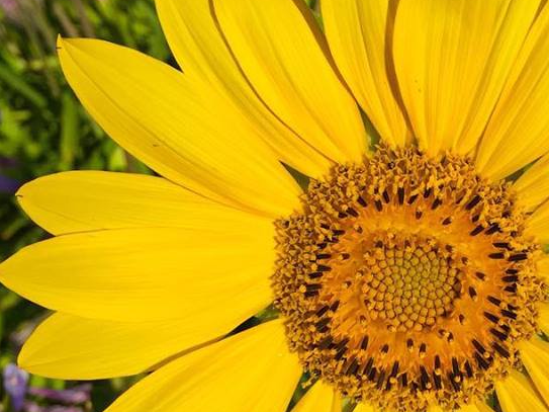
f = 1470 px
[request] dist the point at (261,238) to the disc floret at (406,280), in centimetres? Use a full sentence.
[reply] The straight-line distance between the point at (261,238) and the disc floret at (406,280) is 3.5 cm.
[request] Give me the depth of the disc floret at (406,280). Answer in centimetres. Use a full sentence.
[reply] The camera is separated from the disc floret at (406,280) by 33.5 cm.
[request] Report the depth value at the point at (261,238). Answer in centimetres. Use a full sentence.
[reply] Along the camera's viewing axis, the point at (261,238) is 32.4 cm out.
[request] Is the point at (438,369) less than 17 cm away from where the picture was taken? Write 1 for yes and 0 for no.
[reply] 0
[request] What's the distance from my viewpoint to the point at (447,297), in centimetres? Use a full sentence.
[reply] From where the picture was taken, the point at (447,297) is about 33.6 cm away.
[request] I want to know how far the point at (307,255) is from the camera. Answer in centimetres. Use a full sentence.
[reply] Seen from the camera, the point at (307,255) lies at a depth of 32.4 cm.
